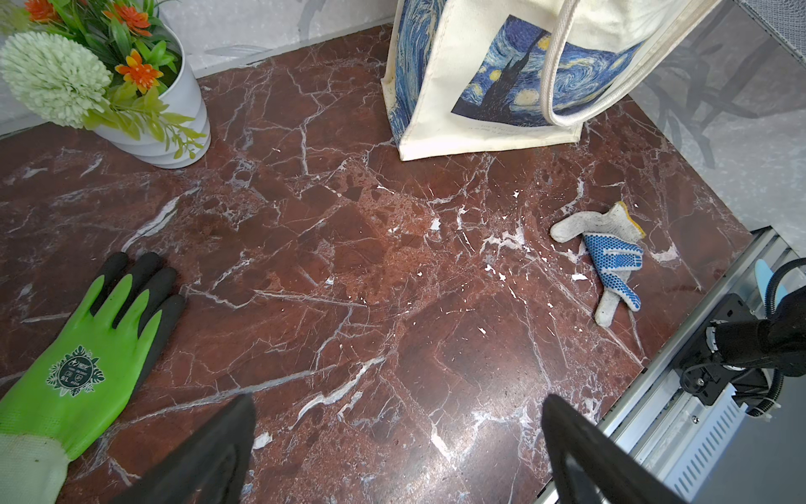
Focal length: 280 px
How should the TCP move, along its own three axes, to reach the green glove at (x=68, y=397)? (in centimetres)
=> 32.5 to the left, 15.7 down and 12.3 forward
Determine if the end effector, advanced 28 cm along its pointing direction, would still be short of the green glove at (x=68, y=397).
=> no
